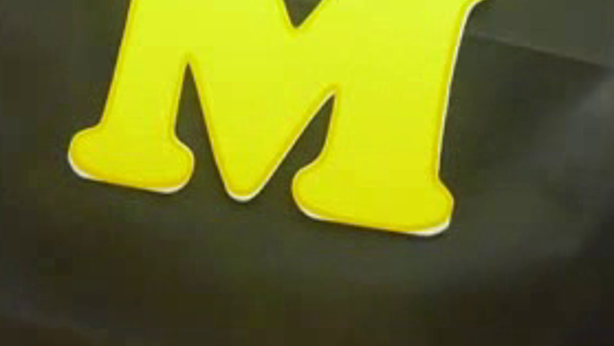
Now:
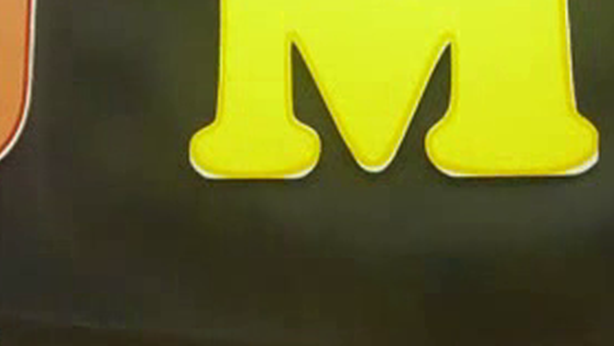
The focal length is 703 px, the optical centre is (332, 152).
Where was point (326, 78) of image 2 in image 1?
[213, 103]
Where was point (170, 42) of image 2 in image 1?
[72, 40]
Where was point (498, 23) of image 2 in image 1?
[384, 83]
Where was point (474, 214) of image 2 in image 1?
[324, 255]
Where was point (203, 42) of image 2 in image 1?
[104, 47]
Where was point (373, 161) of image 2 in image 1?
[240, 190]
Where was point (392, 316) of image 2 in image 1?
[226, 336]
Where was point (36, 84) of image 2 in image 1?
out of view
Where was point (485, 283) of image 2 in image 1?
[318, 319]
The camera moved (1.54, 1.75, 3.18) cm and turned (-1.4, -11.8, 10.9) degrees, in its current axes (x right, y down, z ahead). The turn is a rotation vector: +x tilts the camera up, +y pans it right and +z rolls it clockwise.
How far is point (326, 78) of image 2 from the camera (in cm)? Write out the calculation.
Same point in image 1: (213, 103)
Lens distortion: too large to triangulate
Estimated depth ≈ 62.2 cm
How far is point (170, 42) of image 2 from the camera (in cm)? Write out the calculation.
Same point in image 1: (72, 40)
Lens distortion: too large to triangulate
Estimated depth ≈ 64.5 cm
